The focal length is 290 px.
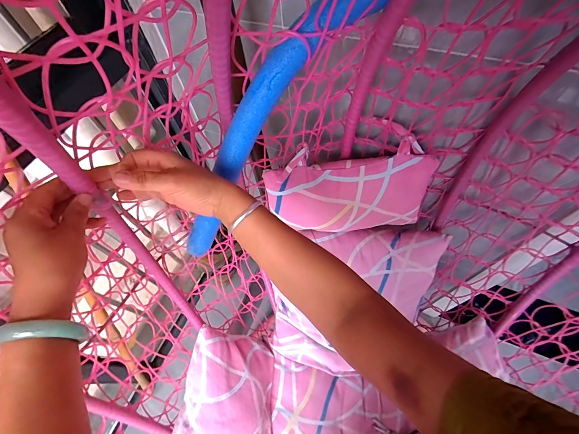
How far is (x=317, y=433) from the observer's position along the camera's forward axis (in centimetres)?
67.9

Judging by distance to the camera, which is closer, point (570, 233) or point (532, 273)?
point (570, 233)

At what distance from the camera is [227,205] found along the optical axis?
33.4 cm

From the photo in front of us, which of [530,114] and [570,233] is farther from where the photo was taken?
[570,233]

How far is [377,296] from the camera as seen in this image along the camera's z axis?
1.082 feet

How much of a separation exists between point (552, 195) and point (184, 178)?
1.872 feet

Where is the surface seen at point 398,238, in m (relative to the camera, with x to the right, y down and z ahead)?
(0.253, 0.049, 0.666)

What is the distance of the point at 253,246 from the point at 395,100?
0.305 m

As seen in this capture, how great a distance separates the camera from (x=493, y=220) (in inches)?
23.43

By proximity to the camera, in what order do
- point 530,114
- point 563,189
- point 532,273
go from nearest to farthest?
point 530,114
point 563,189
point 532,273

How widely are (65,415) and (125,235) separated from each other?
24.9cm

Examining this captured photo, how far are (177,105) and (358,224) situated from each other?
43.5 centimetres

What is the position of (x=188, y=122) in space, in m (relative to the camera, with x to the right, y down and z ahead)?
(-0.130, -0.122, 0.367)

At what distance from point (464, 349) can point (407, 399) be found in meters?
0.503

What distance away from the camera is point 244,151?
1.195 ft

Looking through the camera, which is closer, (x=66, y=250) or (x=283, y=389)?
(x=66, y=250)

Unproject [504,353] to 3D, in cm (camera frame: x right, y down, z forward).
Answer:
(49.4, 31.4, 65.7)

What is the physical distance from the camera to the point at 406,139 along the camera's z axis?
491 millimetres

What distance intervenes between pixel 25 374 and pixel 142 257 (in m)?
0.292

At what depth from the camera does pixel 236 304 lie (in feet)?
2.423

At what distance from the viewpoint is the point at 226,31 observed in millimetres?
234

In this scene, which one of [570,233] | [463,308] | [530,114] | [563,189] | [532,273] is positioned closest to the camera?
[530,114]

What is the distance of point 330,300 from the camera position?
0.325 metres
